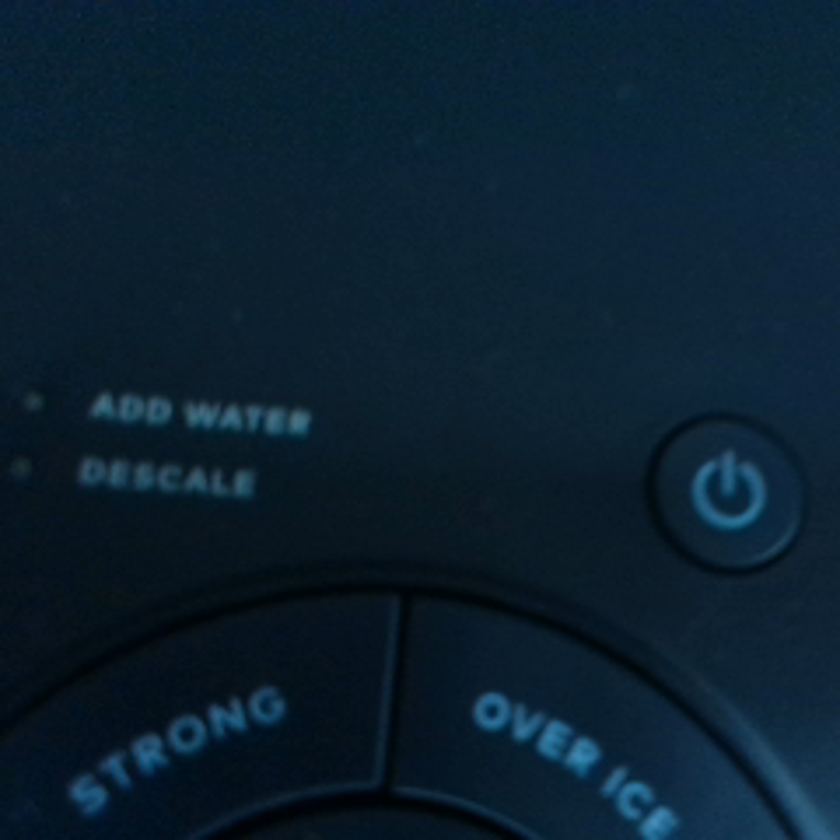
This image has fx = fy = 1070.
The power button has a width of 1.2 centimetres.
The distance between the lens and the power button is 8.1 centimetres.
